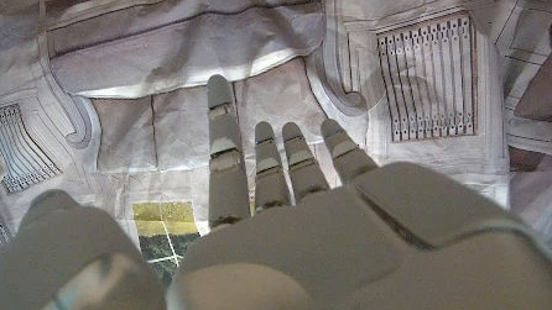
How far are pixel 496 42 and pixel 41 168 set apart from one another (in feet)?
3.160

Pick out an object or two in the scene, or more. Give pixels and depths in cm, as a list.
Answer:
- printed cloth backdrop [230, 64]: 52.9 cm

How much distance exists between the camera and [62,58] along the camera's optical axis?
0.509m

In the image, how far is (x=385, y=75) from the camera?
0.505m

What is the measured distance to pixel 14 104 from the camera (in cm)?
54.2

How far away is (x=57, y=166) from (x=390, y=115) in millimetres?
744

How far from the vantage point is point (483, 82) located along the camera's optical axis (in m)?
0.456

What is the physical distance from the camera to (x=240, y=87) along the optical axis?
1.799 ft

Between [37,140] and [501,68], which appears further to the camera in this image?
[37,140]

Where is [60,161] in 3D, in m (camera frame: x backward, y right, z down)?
(-0.622, -0.523, 0.014)

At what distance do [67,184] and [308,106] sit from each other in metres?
0.619

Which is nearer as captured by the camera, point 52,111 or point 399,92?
point 399,92

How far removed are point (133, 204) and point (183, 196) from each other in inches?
5.22

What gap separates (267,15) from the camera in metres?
0.511

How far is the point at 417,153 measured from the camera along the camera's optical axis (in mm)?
505

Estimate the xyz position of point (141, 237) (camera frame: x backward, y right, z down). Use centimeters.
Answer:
(-58.6, -29.6, 16.6)

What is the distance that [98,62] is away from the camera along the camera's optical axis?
0.521m
